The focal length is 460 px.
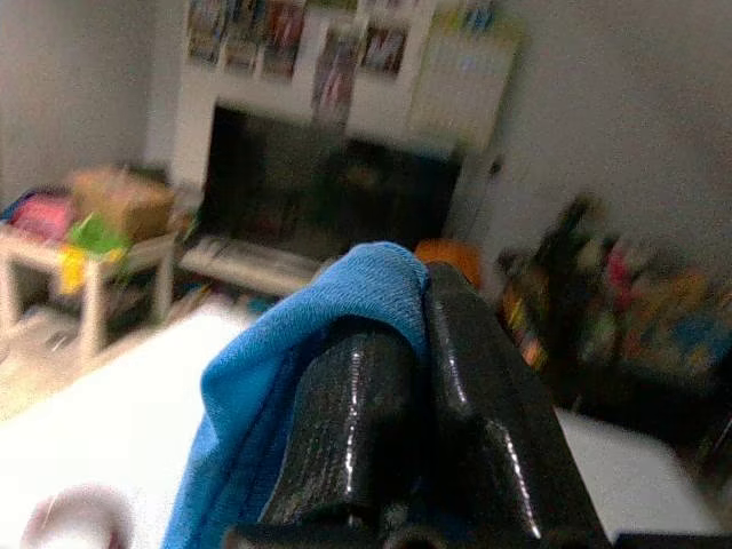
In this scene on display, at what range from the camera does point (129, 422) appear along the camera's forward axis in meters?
0.52

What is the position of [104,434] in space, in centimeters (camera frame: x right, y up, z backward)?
(-27.8, -17.6, -49.4)

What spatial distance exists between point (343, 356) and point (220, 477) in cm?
3.8

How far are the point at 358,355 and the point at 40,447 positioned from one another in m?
0.53

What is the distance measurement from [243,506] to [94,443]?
492 millimetres

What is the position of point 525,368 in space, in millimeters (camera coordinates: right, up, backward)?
(23, -14, -67)

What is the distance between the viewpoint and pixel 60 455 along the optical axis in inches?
17.84

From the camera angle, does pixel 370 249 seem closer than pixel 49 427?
Yes

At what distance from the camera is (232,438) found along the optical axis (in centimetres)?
8.2

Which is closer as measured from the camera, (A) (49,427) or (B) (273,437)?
(B) (273,437)

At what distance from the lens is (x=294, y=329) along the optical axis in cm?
7.4

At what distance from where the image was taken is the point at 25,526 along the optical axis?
378 mm

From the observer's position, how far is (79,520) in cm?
39.2

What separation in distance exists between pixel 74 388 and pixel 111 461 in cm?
14.3

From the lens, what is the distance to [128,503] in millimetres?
418

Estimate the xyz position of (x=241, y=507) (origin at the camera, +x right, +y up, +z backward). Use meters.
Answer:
(-0.022, -0.043, -0.083)

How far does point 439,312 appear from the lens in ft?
0.25

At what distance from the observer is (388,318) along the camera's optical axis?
2.68 inches
